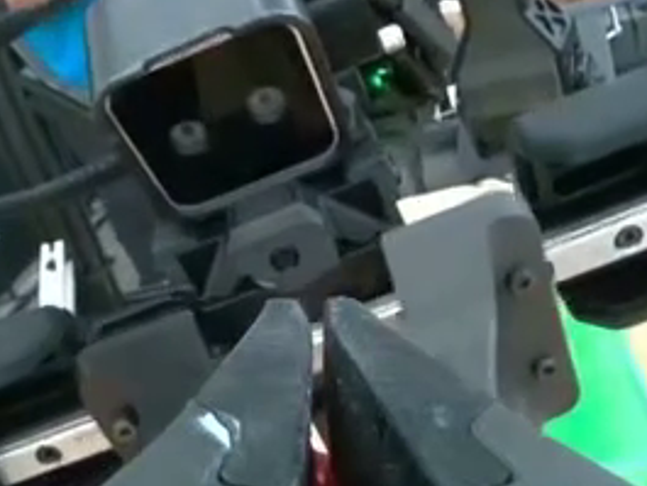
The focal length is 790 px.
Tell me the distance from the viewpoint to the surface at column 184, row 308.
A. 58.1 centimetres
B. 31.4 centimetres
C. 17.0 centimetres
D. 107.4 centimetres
C.
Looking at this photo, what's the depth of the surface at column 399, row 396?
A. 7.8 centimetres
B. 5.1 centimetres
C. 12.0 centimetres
A.
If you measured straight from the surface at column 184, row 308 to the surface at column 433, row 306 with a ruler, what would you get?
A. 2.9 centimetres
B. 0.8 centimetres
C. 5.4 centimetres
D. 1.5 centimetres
C.
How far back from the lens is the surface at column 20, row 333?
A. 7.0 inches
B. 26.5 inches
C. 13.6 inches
A.
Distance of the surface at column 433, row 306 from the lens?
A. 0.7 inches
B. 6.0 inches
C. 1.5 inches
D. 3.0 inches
B.
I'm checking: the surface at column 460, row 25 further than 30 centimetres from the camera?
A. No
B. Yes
B.
